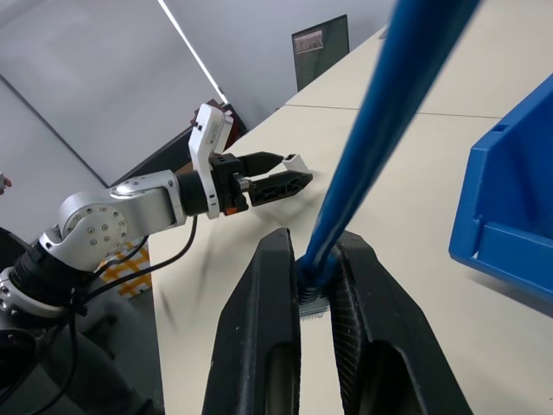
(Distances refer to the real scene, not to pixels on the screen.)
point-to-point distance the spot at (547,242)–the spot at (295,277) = 13.7 cm
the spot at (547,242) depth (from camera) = 14.6 cm
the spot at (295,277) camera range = 7.1 cm
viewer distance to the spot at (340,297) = 7.3 cm
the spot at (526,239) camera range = 15.2 cm
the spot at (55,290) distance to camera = 31.0 cm
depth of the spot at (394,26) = 4.0 cm
